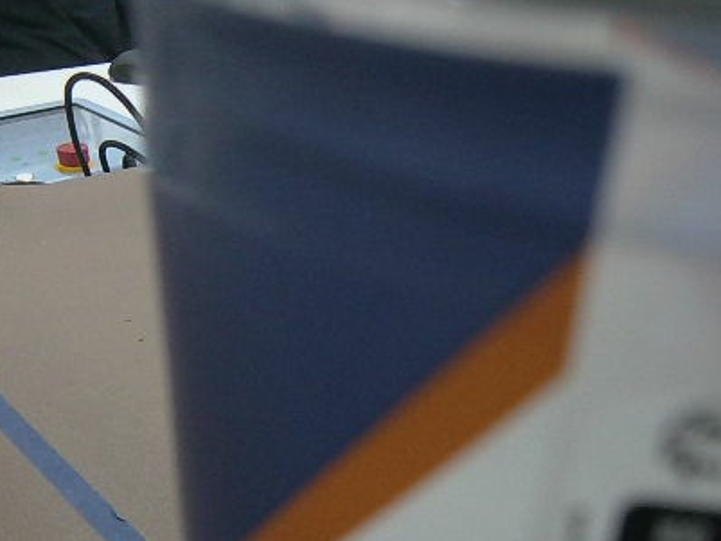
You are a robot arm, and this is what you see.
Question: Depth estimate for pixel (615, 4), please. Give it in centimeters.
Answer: about 13.7 cm

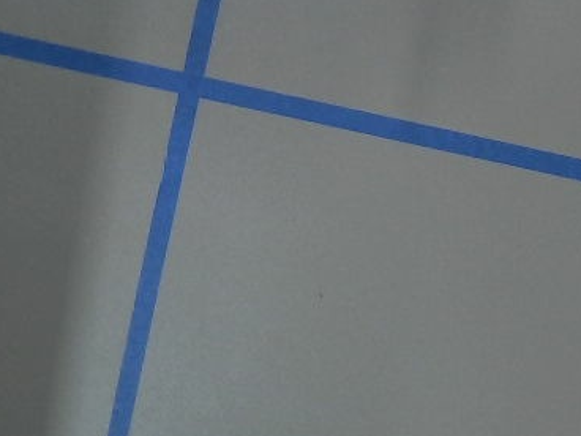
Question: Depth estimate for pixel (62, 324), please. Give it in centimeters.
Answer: about 35.0 cm

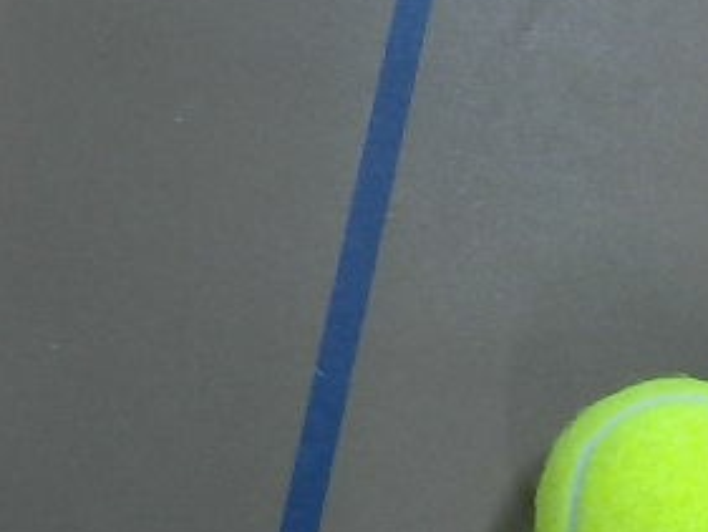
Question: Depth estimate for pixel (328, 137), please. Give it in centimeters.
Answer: about 32.7 cm

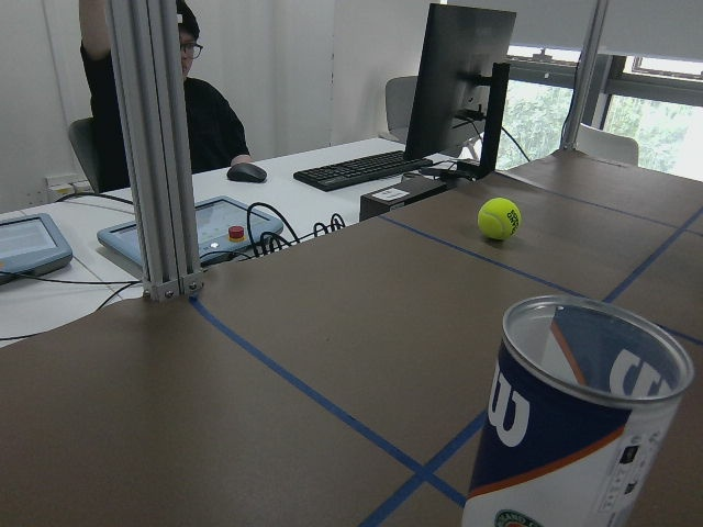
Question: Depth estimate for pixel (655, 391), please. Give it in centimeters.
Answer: about 22.1 cm

